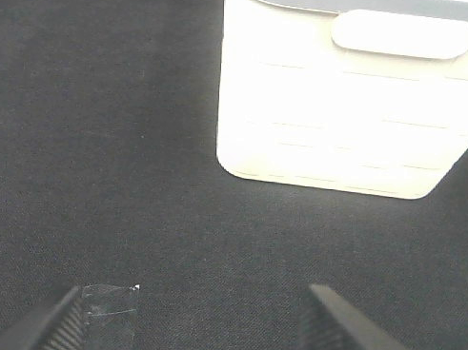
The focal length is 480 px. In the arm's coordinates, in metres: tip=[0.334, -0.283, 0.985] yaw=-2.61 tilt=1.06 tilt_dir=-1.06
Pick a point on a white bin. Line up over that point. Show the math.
White bin: at (344, 100)
Going straight down, the gripper lands: below the image
Gap right in the image ≈ 0.128 m
Gap up in the image ≈ 0.243 m
Image right, in the arm's axes = (cos(yaw), sin(yaw)) = (cos(-2.61), sin(-2.61)) = (-0.862, -0.507)
Image up, in the arm's axes = (-sin(yaw), cos(yaw)) = (0.507, -0.862)
Move = gap right × image right + gap up × image up = 0.128 × (-0.862, -0.507) + 0.243 × (0.507, -0.862) = (0.013, -0.274) m
Target = tip + move = (0.334, -0.283) + (0.013, -0.274) = (0.347, -0.557) m
Length of the move = √(0.013² + (-0.274)²) = 0.274 m
Lined up before the move (within 0.02 m)? 0.274 ≥ 0.02, so no
